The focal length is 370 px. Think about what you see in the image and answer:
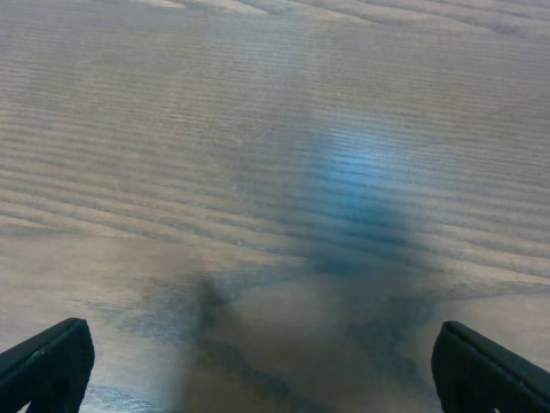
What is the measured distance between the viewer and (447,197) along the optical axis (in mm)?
202

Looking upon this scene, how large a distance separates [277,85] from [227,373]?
0.167 m

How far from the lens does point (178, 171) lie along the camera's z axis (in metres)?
0.203

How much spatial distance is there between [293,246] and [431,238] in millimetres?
70

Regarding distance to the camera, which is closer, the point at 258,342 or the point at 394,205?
the point at 258,342

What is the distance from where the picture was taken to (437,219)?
19.6 cm

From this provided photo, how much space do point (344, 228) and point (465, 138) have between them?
0.096 metres

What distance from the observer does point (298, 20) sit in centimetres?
26.1

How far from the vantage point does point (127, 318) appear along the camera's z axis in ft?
0.551

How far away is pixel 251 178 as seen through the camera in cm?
20.3

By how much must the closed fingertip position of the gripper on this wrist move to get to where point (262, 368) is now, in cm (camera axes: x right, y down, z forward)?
(0.0, 3.6, 6.6)

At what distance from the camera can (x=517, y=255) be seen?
18.9 centimetres

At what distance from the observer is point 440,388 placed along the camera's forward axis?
0.094m

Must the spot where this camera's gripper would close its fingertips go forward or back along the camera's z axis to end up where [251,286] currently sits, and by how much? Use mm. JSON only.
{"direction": "forward", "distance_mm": 82}

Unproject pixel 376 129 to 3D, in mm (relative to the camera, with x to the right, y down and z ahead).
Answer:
(59, -45, 220)

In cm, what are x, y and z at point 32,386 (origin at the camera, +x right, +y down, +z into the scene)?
(-4.8, 3.5, 7.1)

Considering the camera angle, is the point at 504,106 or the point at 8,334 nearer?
the point at 8,334

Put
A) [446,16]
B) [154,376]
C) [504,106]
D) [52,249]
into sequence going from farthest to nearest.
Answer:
[446,16] > [504,106] > [52,249] > [154,376]

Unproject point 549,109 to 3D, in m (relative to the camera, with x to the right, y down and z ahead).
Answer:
(0.167, -0.059, 0.233)

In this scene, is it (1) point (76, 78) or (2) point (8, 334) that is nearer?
(2) point (8, 334)

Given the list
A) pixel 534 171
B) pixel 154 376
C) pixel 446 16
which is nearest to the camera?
pixel 154 376

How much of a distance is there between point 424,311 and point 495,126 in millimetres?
125

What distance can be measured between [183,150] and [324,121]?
84 millimetres

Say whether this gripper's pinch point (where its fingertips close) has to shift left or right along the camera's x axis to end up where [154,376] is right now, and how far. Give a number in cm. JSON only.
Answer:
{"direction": "left", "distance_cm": 4.7}

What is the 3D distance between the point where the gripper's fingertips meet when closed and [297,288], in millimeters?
84

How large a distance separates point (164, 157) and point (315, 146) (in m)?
0.086

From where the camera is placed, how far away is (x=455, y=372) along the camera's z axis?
87mm
